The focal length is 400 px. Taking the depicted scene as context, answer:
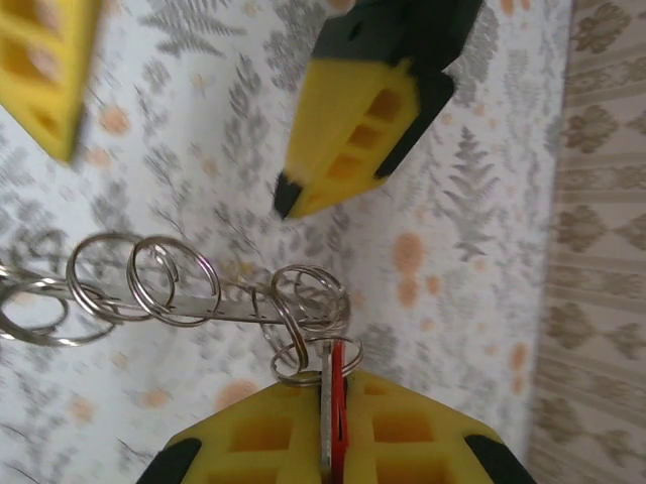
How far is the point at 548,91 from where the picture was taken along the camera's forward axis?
53.1 centimetres

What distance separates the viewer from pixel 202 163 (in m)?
0.296

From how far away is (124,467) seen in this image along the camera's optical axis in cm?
28.3

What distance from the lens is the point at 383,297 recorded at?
40.2 cm

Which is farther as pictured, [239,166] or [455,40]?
[239,166]

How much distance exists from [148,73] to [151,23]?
0.034 meters

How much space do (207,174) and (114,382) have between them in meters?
0.163

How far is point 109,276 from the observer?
26.8 centimetres

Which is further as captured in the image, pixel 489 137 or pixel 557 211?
pixel 557 211

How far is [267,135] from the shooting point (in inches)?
12.66

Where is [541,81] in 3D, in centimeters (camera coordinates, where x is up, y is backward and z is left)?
(21.5, -52.1, -28.8)

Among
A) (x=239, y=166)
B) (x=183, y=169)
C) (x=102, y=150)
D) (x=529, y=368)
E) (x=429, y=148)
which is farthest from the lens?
(x=529, y=368)

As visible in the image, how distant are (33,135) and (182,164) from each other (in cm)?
19.1

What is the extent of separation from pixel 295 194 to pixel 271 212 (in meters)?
0.194

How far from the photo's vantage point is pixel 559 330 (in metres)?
0.576

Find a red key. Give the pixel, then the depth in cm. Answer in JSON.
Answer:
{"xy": [338, 403], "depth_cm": 7.2}

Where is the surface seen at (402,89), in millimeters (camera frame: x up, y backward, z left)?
(45, -115, -22)

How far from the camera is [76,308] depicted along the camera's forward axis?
0.850ft
